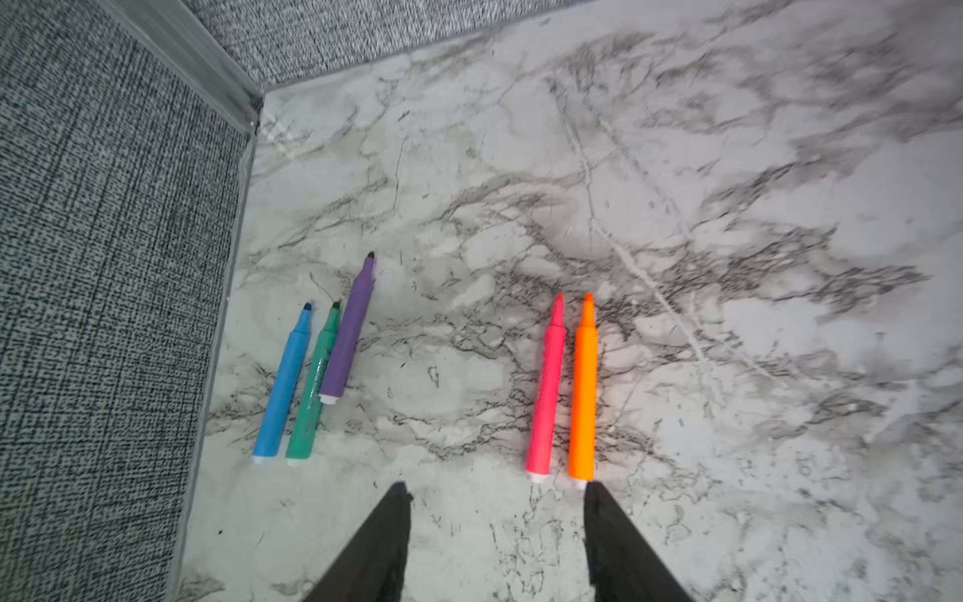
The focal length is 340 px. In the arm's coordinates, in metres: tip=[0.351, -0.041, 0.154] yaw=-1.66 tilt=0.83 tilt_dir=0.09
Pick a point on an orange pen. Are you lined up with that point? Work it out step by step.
Orange pen: at (587, 335)
Going straight down, the gripper lands at: (532, 463)
Offset right in the picture ≈ 0.042 m
Offset up in the picture ≈ 0.077 m
Picture right, in the arm's axes = (cos(yaw), sin(yaw)) = (cos(-1.66), sin(-1.66)) = (-0.089, -0.996)
Picture up, in the arm's axes = (-sin(yaw), cos(yaw)) = (0.996, -0.089)
Move = offset right × picture right + offset up × picture up = 0.042 × (-0.089, -0.996) + 0.077 × (0.996, -0.089) = (0.073, -0.049) m
Target = tip + move = (0.351, -0.041) + (0.073, -0.049) = (0.424, -0.090) m
Distance to move = √(0.073² + (-0.049)²) = 0.088 m
Lined up (within 0.02 m)? 0.088 ≥ 0.02, so no
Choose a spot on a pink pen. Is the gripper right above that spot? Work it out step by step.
Pink pen: at (543, 421)
Going straight down, the gripper lands at: (532, 463)
Offset right in the picture ≈ 0.009 m
Offset up in the picture ≈ 0.024 m
Picture right, in the arm's axes = (cos(yaw), sin(yaw)) = (cos(-1.66), sin(-1.66)) = (-0.089, -0.996)
Picture up, in the arm's axes = (-sin(yaw), cos(yaw)) = (0.996, -0.089)
Move = offset right × picture right + offset up × picture up = 0.009 × (-0.089, -0.996) + 0.024 × (0.996, -0.089) = (0.023, -0.011) m
Target = tip + move = (0.351, -0.041) + (0.023, -0.011) = (0.374, -0.052) m
Distance to move = √(0.023² + (-0.011)²) = 0.025 m
Lined up (within 0.02 m)? 0.025 ≥ 0.02, so no
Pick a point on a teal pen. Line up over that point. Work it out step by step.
Teal pen: at (306, 425)
Going straight down, the gripper lands at: (532, 463)
Offset right in the picture ≈ -0.174 m
Offset up in the picture ≈ 0.024 m
Picture right, in the arm's axes = (cos(yaw), sin(yaw)) = (cos(-1.66), sin(-1.66)) = (-0.089, -0.996)
Picture up, in the arm's axes = (-sin(yaw), cos(yaw)) = (0.996, -0.089)
Move = offset right × picture right + offset up × picture up = -0.174 × (-0.089, -0.996) + 0.024 × (0.996, -0.089) = (0.039, 0.171) m
Target = tip + move = (0.351, -0.041) + (0.039, 0.171) = (0.390, 0.130) m
Distance to move = √(0.039² + 0.171²) = 0.175 m
Already lined up (within 0.02 m)? 0.175 ≥ 0.02, so no
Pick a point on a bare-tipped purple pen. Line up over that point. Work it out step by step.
Bare-tipped purple pen: at (352, 318)
Going straight down, the gripper lands at: (532, 463)
Offset right in the picture ≈ -0.143 m
Offset up in the picture ≈ 0.101 m
Picture right, in the arm's axes = (cos(yaw), sin(yaw)) = (cos(-1.66), sin(-1.66)) = (-0.089, -0.996)
Picture up, in the arm's axes = (-sin(yaw), cos(yaw)) = (0.996, -0.089)
Move = offset right × picture right + offset up × picture up = -0.143 × (-0.089, -0.996) + 0.101 × (0.996, -0.089) = (0.113, 0.133) m
Target = tip + move = (0.351, -0.041) + (0.113, 0.133) = (0.464, 0.092) m
Distance to move = √(0.113² + 0.133²) = 0.175 m
Already lined up (within 0.02 m)? 0.175 ≥ 0.02, so no
